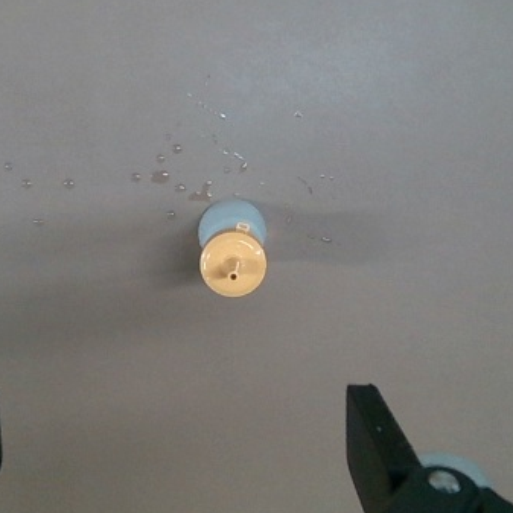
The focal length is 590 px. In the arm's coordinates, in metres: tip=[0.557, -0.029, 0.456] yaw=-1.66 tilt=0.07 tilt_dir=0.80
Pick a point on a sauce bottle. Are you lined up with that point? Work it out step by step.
Sauce bottle: pixel (232, 251)
Spot straight below the gripper: (222, 205)
Offset right in the picture: about 0.012 m
Offset up in the picture: about -0.020 m
Picture right, in the arm's axes = (cos(yaw), sin(yaw)) = (cos(-1.66), sin(-1.66)) = (-0.089, -0.996)
Picture up, in the arm's axes = (-sin(yaw), cos(yaw)) = (0.996, -0.089)
Move = offset right * picture right + offset up * picture up = 0.012 * (-0.089, -0.996) + (-0.020) * (0.996, -0.089) = (-0.021, -0.010) m
New position = tip + move = (0.557, -0.029) + (-0.021, -0.010) = (0.536, -0.039) m
Length of the move = sqrt((-0.021)^2 + (-0.010)^2) = 0.023 m
Lined up (within 0.02 m)? 0.023 >= 0.02, so no
